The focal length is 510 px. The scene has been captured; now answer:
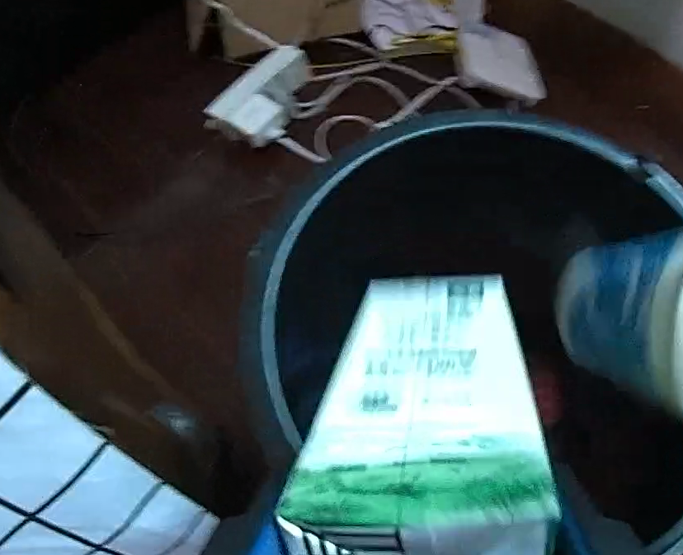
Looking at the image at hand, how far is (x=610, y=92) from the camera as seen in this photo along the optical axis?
62.3 centimetres

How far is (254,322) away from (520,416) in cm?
11.8

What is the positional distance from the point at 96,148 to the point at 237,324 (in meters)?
0.356

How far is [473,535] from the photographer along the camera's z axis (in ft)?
0.264

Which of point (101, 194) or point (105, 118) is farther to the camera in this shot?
point (105, 118)

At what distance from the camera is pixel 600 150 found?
0.235 m

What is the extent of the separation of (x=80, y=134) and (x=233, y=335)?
16.34 inches

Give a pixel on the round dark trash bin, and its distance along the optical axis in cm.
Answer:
(299, 229), 22.4 cm

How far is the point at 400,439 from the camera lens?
0.343 ft

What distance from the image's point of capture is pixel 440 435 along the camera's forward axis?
0.341ft

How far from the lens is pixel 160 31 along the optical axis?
753mm

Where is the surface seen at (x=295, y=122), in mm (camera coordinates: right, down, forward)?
(-58, -187, 587)

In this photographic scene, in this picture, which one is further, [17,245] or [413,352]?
[17,245]

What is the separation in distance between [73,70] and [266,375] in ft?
2.643

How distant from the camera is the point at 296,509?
8.9cm

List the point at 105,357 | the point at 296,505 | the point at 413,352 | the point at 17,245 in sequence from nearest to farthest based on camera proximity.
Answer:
the point at 296,505 < the point at 413,352 < the point at 105,357 < the point at 17,245

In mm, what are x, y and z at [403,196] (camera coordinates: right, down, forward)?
(34, -45, 278)

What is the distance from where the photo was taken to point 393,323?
0.156 meters
